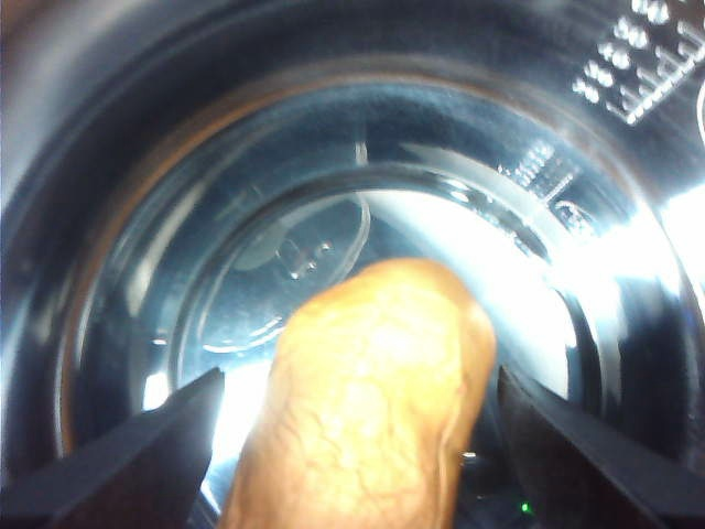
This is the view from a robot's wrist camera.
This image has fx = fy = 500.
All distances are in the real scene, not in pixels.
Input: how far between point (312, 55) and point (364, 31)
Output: 0.7in
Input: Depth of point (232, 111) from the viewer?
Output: 6.0in
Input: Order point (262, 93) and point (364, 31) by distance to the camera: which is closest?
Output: point (364, 31)
